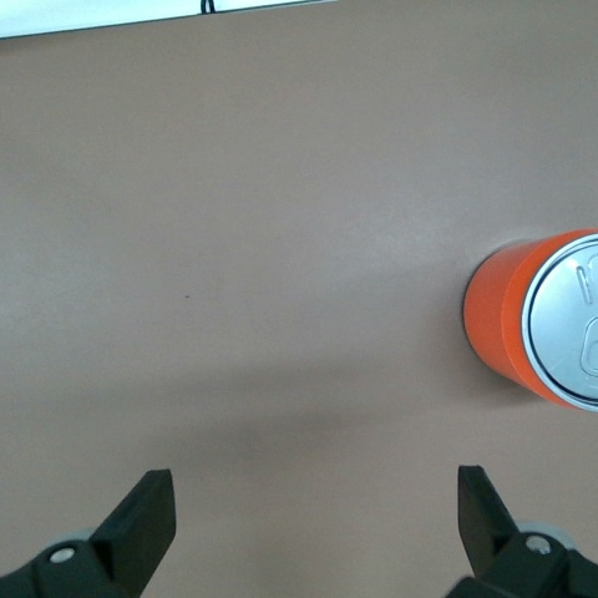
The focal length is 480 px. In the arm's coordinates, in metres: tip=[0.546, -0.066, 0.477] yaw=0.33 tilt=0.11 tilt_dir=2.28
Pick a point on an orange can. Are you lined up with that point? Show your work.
Orange can: at (501, 325)
Where the gripper would land: (352, 341)
Gap right in the picture: about 0.154 m
Gap up in the picture: about 0.031 m
Picture right, in the arm's axes = (cos(yaw), sin(yaw)) = (cos(0.33), sin(0.33)) = (0.946, 0.324)
Picture up, in the arm's axes = (-sin(yaw), cos(yaw)) = (-0.324, 0.946)
Move = gap right * picture right + gap up * picture up = 0.154 * (0.946, 0.324) + 0.031 * (-0.324, 0.946) = (0.136, 0.079) m
Target = tip + move = (0.546, -0.066) + (0.136, 0.079) = (0.682, 0.013) m
Length of the move = sqrt(0.136^2 + 0.079^2) = 0.157 m
Lined up (within 0.02 m)? 0.157 >= 0.02, so no
